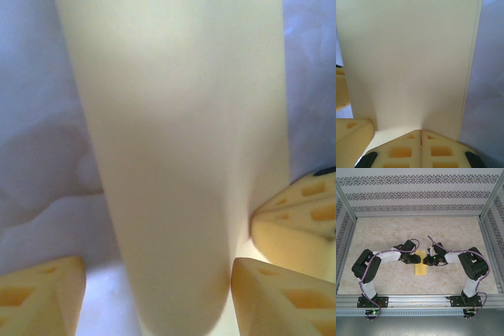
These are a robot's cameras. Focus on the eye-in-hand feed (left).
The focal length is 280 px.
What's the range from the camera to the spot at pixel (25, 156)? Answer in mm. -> 78
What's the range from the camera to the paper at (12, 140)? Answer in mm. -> 75
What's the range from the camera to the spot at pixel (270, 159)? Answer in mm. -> 121
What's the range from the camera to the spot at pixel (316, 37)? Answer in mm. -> 118
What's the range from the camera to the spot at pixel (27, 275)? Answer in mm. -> 74
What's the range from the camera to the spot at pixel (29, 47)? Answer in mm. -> 73
